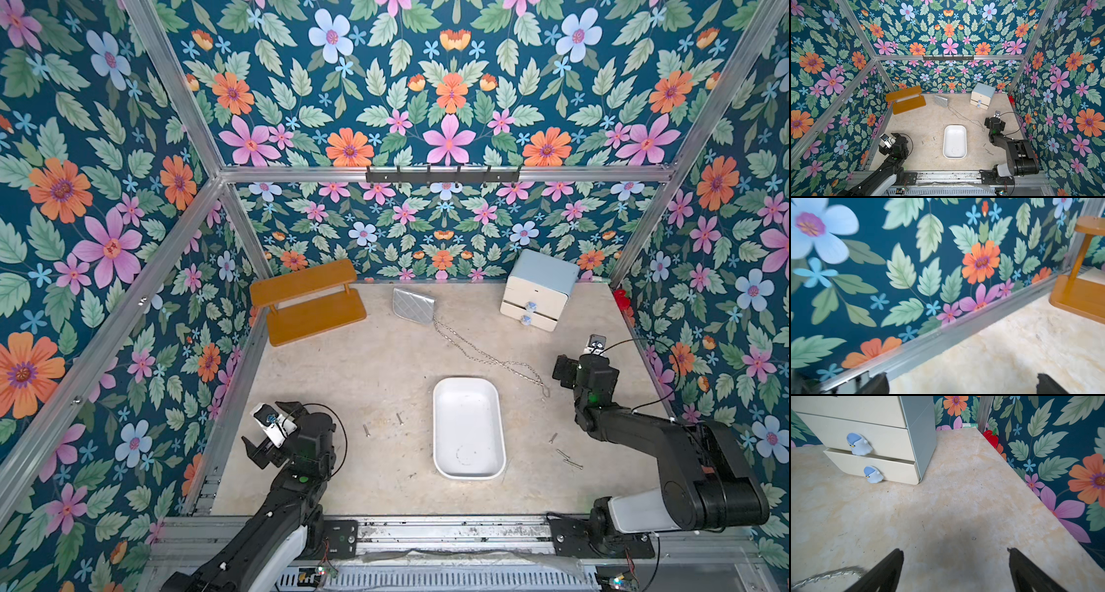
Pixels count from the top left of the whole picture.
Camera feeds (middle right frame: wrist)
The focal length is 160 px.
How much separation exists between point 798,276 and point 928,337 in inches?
8.10

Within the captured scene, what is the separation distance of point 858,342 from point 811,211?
7.22 inches

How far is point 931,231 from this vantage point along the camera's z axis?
0.25 m

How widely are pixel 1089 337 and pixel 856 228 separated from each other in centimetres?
38.6

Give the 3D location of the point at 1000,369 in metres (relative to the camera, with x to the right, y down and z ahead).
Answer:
(0.076, 0.100, 0.223)

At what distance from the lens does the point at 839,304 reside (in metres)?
0.24

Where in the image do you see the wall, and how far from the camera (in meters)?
(917, 248), 0.251 meters

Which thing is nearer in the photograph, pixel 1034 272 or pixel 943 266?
pixel 943 266

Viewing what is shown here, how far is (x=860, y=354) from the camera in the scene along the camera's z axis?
290 millimetres

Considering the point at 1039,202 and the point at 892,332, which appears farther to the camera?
the point at 1039,202

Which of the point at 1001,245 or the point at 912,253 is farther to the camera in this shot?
the point at 1001,245

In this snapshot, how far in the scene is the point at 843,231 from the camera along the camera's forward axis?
0.20m

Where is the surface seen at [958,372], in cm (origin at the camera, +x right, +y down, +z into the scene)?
(1.6, 10.2, 22.8)

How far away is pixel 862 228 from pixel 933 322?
0.666 feet

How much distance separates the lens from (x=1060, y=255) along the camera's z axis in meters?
0.48

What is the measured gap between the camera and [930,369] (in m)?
0.24

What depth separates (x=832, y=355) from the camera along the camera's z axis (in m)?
0.27

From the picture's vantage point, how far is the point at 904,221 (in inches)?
8.86
